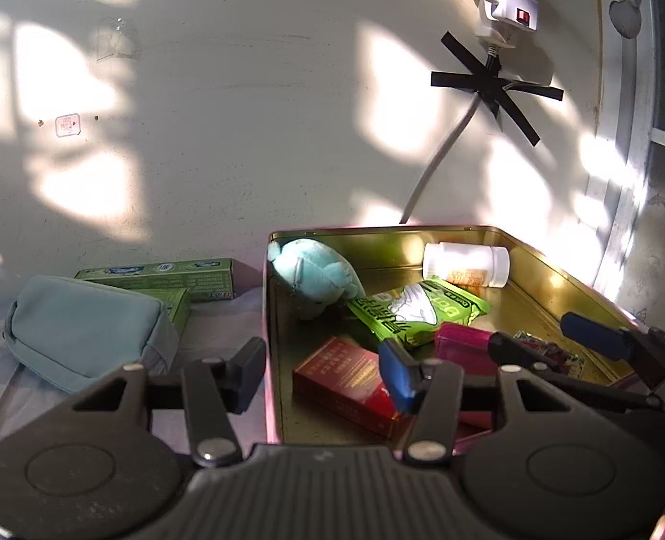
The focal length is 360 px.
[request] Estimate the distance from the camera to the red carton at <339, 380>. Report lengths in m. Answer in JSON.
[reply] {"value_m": 0.247}
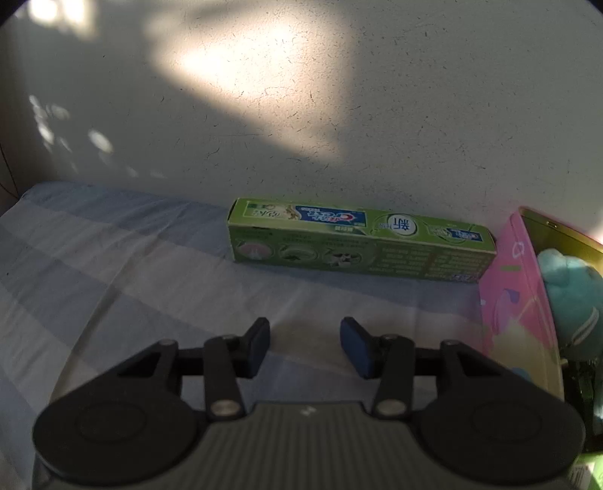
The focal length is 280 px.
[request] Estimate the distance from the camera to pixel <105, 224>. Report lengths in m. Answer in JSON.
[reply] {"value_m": 0.166}
